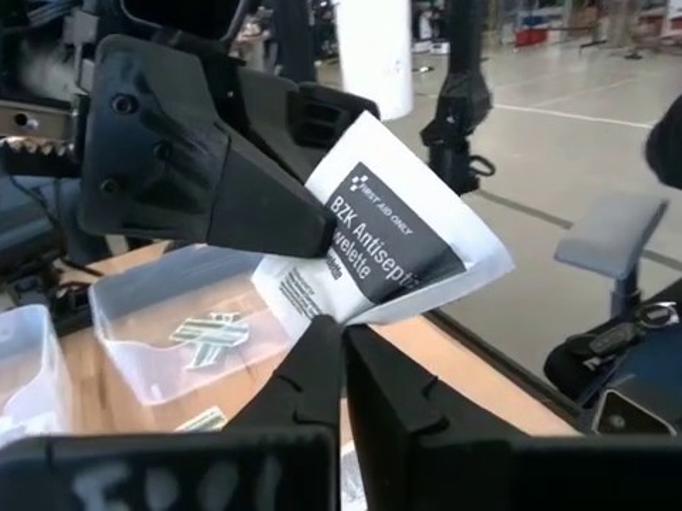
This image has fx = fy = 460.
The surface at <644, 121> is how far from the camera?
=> 343.5 centimeters
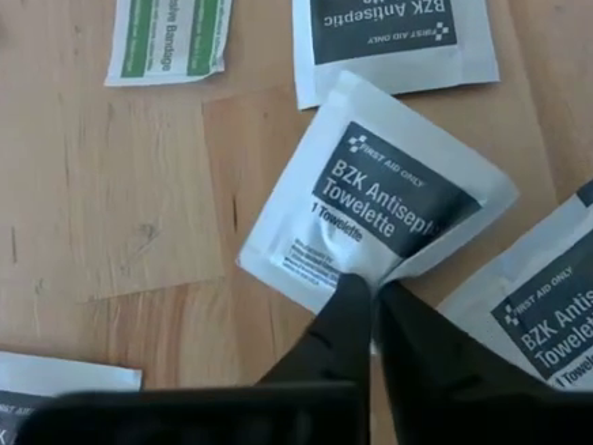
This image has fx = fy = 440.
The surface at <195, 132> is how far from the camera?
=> 12.2 centimeters
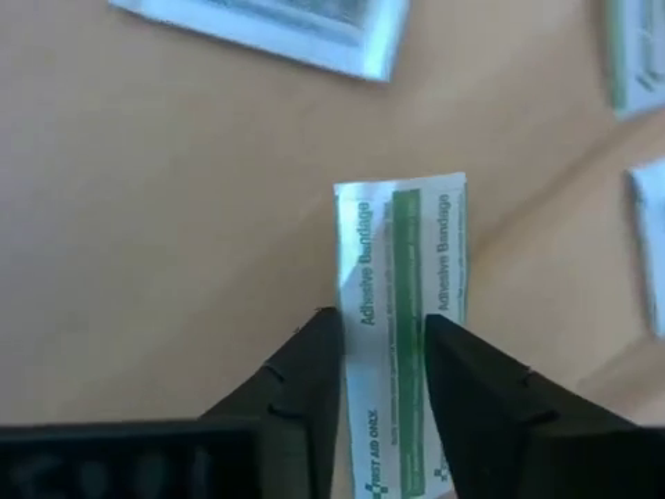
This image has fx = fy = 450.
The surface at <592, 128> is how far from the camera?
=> 10.6 centimeters
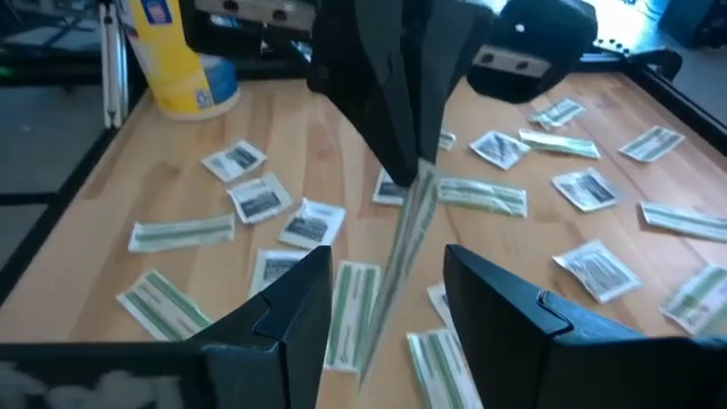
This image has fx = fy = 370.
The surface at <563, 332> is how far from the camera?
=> 6.0 centimeters
